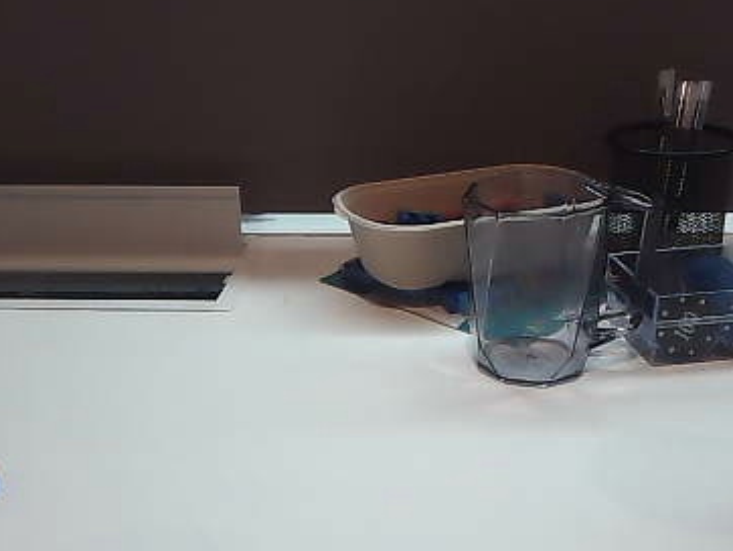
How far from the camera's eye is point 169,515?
406 millimetres

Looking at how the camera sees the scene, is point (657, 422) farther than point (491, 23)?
No

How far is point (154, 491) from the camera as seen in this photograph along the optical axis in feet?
1.389

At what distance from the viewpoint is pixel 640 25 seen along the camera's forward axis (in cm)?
65.1

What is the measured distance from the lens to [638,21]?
650mm

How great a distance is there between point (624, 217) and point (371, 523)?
0.245 meters

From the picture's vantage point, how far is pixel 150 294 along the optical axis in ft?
2.117

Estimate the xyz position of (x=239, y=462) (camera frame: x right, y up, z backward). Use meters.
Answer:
(-0.061, -0.091, -0.443)

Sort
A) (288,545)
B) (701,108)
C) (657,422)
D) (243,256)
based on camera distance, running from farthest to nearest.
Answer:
(243,256), (701,108), (657,422), (288,545)

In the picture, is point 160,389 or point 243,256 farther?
point 243,256

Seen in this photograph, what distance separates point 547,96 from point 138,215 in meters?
0.319

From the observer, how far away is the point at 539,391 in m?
0.499

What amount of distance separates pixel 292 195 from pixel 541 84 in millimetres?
209

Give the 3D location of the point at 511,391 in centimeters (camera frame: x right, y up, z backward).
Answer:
(7.9, -6.4, -50.0)

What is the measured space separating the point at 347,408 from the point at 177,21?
1.137ft

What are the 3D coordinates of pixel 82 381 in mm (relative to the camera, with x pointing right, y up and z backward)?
(-162, -61, -527)

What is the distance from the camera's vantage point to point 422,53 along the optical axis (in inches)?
26.61

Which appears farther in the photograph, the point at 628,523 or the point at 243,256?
the point at 243,256

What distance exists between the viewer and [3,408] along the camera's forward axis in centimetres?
50.2

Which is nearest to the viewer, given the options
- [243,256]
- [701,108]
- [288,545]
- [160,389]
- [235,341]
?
[288,545]

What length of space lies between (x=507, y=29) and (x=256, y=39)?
182 millimetres

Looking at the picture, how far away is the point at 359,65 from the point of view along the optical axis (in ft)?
2.246

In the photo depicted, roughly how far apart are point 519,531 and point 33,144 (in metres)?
0.524
